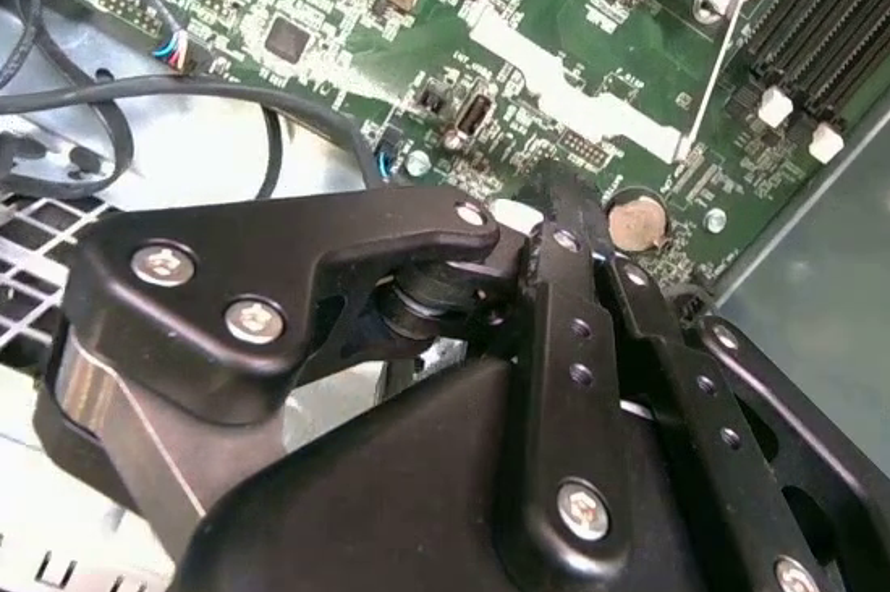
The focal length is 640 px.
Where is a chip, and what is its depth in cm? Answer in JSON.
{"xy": [285, 39], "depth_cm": 19.2}
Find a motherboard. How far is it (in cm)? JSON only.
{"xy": [673, 23], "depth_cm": 19.1}
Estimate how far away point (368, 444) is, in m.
0.066
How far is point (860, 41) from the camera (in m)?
0.193
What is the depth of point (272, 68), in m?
0.196
